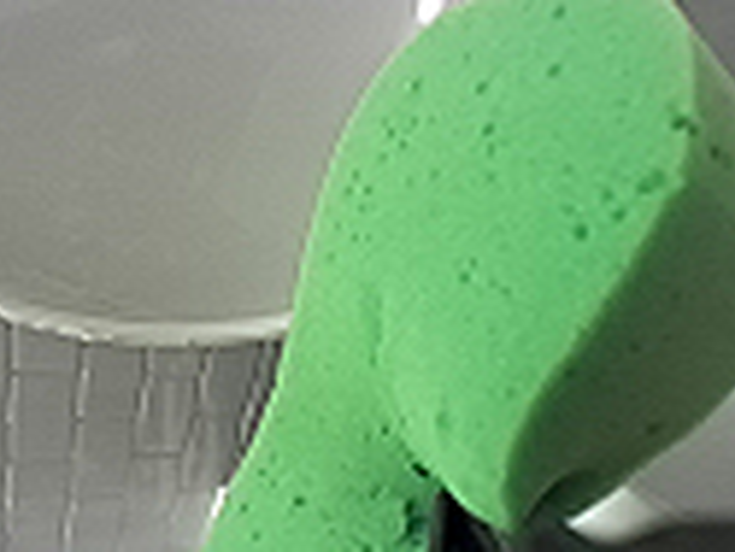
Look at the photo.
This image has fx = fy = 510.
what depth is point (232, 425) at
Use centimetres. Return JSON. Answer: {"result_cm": 84.6}
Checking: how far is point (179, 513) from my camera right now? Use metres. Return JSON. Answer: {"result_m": 0.900}
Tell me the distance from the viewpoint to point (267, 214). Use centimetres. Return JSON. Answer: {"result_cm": 40.2}
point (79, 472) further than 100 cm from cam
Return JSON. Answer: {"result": false}
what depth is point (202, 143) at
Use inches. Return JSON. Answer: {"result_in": 13.8}
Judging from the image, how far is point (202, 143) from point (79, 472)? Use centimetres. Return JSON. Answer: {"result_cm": 66.3}
